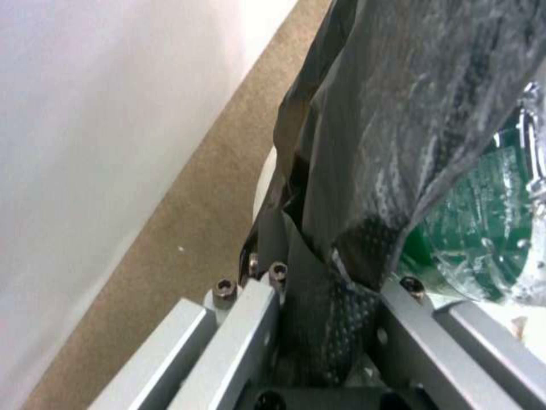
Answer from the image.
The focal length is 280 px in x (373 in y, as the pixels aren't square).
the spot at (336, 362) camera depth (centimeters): 8.2
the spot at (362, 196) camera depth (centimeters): 7.3
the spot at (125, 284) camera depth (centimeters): 43.4
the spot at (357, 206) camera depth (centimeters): 7.4
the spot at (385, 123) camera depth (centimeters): 7.1
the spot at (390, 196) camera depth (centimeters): 7.0
